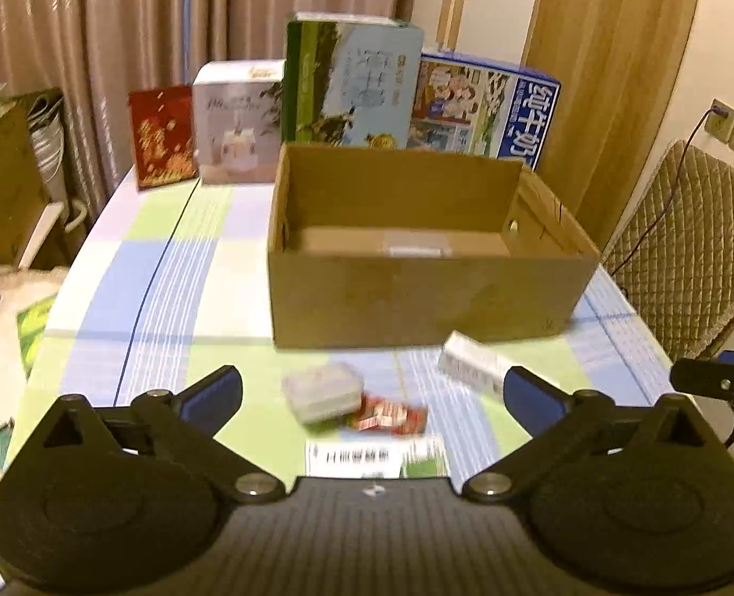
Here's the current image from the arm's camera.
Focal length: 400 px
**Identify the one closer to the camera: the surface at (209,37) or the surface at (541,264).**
The surface at (541,264).

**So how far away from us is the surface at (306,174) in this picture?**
479 mm.

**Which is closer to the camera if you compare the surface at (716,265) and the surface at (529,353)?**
The surface at (529,353).

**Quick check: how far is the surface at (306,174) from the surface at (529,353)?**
345 mm.

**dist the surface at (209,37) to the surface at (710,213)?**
1599 mm.

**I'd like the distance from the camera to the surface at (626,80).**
683 mm.

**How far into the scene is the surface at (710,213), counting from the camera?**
638 mm.

